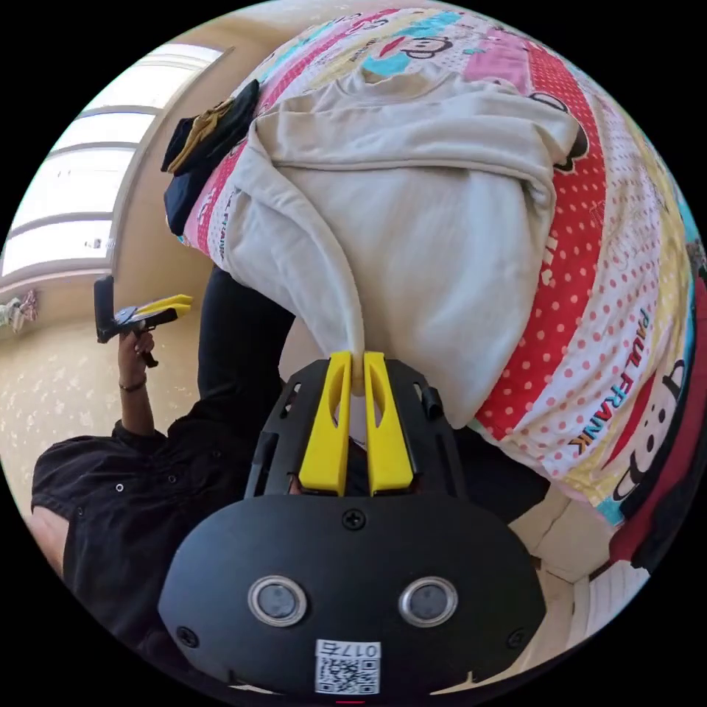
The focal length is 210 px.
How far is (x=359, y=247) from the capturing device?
11.9cm

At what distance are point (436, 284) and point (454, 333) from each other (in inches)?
1.17

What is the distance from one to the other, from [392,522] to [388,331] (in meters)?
0.104

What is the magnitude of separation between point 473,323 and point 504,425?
66 millimetres

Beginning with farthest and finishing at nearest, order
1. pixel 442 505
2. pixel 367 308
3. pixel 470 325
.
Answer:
pixel 367 308 → pixel 470 325 → pixel 442 505

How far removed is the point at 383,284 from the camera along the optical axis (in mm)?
120

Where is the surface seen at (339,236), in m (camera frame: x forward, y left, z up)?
(0.122, 0.010, 0.082)

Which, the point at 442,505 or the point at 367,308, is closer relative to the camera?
the point at 442,505

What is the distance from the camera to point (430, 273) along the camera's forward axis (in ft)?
0.350

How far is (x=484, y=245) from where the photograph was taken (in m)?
0.087

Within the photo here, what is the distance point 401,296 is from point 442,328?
0.030m

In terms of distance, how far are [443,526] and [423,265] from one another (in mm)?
119

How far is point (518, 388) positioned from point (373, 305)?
0.103 metres

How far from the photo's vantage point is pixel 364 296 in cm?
12.7

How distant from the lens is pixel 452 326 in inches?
4.21

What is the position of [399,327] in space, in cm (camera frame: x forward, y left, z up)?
(12.4, -2.8, 2.1)

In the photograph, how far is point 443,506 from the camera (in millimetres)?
46

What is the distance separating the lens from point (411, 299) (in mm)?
115

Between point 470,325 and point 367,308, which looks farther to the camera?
point 367,308

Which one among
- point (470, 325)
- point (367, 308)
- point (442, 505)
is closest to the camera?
point (442, 505)

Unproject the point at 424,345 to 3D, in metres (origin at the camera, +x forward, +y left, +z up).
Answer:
(0.119, -0.042, 0.009)

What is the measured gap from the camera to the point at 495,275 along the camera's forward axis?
0.285 ft

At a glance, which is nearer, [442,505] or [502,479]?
[442,505]
